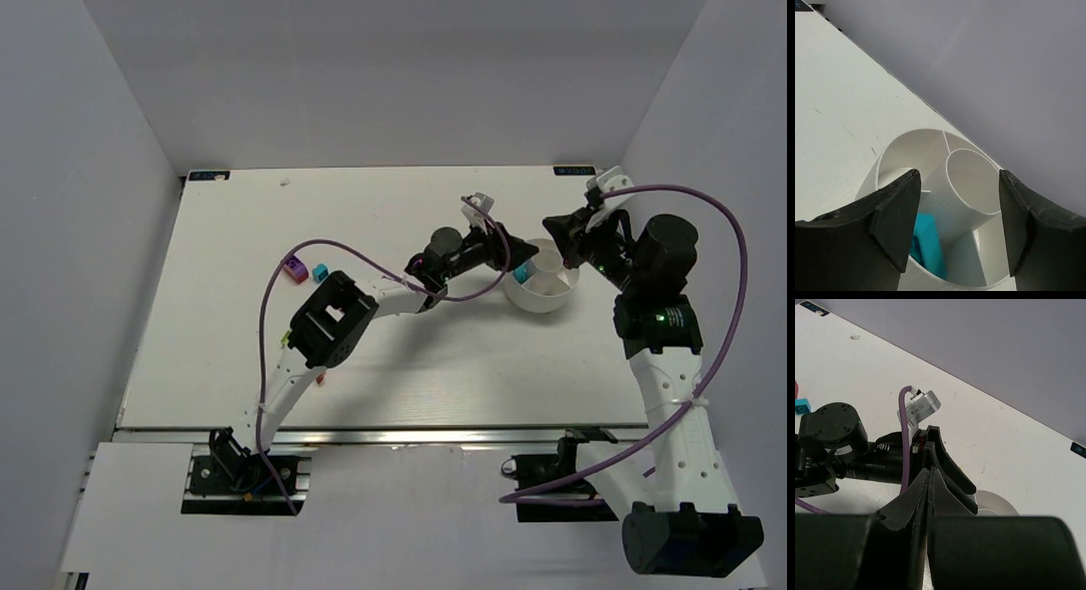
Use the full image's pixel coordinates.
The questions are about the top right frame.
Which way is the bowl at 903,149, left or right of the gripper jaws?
Left, as far as I can tell.
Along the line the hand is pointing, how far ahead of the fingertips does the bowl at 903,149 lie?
The bowl at 903,149: 2.5 in.
